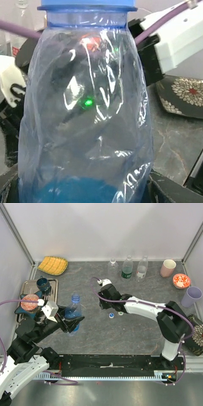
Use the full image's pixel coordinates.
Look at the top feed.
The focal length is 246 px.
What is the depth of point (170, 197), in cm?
8.3
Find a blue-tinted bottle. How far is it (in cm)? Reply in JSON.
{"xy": [85, 135], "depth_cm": 8.0}
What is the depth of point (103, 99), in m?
0.079
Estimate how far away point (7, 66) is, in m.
0.323
